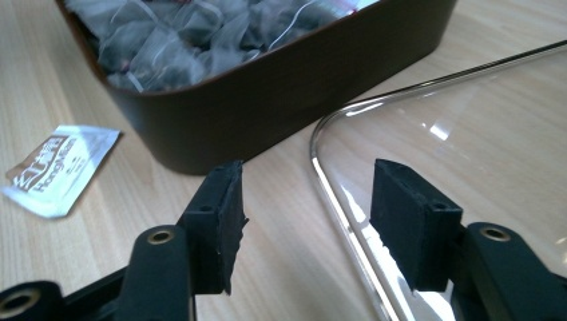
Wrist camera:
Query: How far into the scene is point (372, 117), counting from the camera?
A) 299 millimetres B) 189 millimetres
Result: B) 189 millimetres
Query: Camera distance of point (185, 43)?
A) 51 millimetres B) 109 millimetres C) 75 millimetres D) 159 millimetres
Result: D) 159 millimetres
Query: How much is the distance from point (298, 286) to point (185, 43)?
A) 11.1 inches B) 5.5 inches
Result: B) 5.5 inches
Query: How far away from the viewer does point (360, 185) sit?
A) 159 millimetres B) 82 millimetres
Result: A) 159 millimetres
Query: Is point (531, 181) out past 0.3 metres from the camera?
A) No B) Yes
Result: A) No
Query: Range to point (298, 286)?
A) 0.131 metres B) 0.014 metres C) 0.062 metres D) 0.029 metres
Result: A) 0.131 metres
